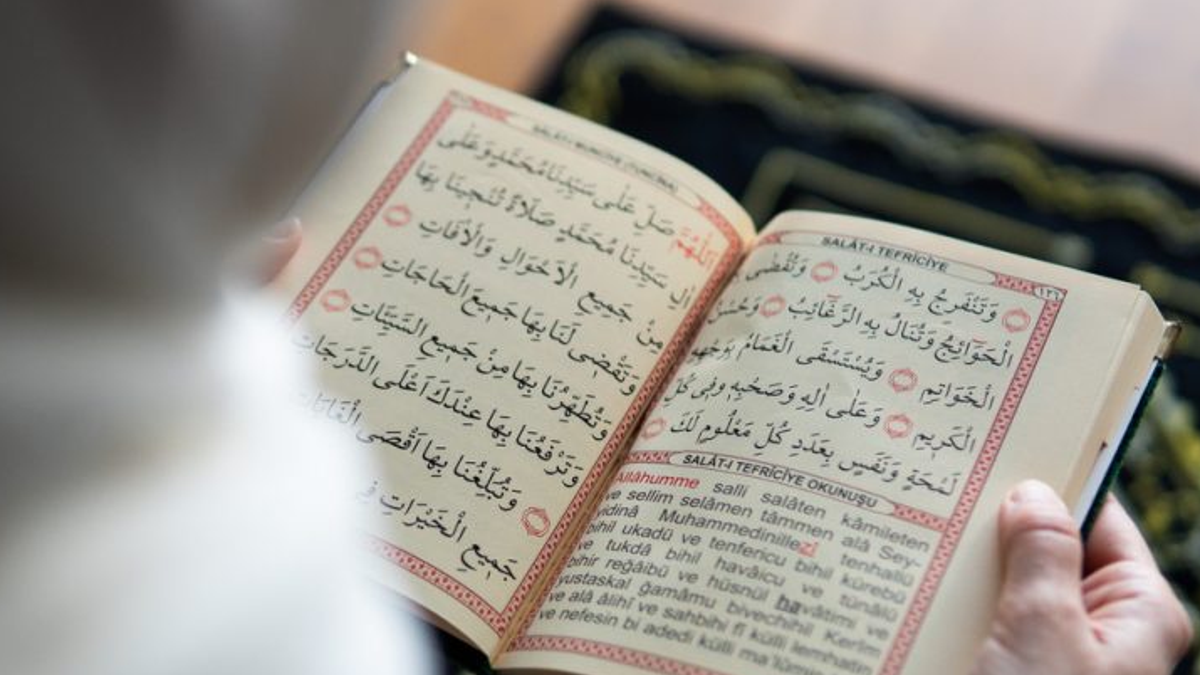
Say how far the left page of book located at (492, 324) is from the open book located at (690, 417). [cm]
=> About 6.4 centimeters
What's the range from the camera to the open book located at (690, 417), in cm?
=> About 60.8 centimeters
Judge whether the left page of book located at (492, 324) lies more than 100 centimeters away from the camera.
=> No
